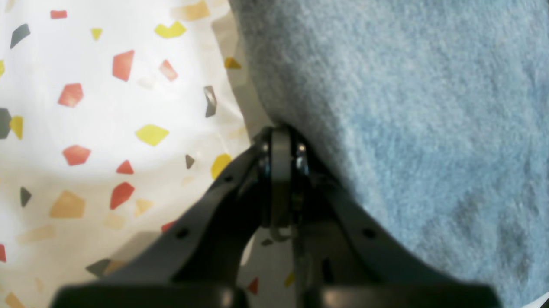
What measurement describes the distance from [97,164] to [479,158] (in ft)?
0.67

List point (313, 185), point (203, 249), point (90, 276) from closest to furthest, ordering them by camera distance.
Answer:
point (203, 249) < point (313, 185) < point (90, 276)

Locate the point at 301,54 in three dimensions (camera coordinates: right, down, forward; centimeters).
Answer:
(1.1, -4.0, 9.5)

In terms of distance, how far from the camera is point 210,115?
129mm

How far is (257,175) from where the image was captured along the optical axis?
0.309ft

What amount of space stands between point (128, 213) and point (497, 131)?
20.7 cm

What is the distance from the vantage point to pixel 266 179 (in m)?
0.10

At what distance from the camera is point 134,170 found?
0.398ft

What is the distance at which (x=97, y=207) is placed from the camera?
0.388 ft

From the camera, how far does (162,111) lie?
124 millimetres

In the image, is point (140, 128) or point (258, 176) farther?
point (140, 128)

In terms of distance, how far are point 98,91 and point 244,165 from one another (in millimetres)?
89

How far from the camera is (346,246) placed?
6.2 centimetres

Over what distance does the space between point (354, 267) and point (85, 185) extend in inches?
5.11

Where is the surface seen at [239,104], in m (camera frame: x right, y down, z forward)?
(-0.020, -0.028, 0.132)

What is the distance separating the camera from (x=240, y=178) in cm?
8.8

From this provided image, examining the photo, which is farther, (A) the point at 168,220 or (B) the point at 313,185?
(A) the point at 168,220
